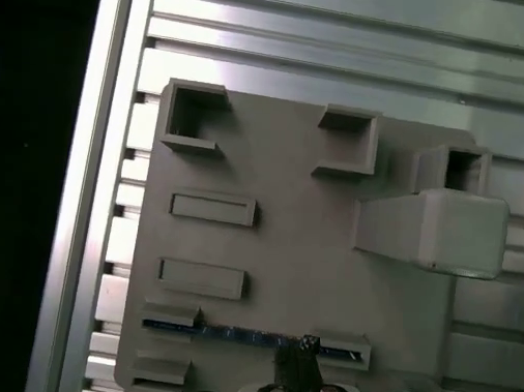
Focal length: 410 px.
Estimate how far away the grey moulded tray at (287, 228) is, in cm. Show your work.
Actual size ≈ 21.3 cm
Opposite edges: (138, 233), (450, 286)
Size in the image = √((450 - 138)² + (286 - 233)²) = 316 px
Distance = focal length · actual size / size in the image = 410 · 21.3 / 316 = 27.6 cm
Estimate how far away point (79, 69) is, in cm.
105.4
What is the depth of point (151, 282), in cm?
27.1
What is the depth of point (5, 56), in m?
1.053
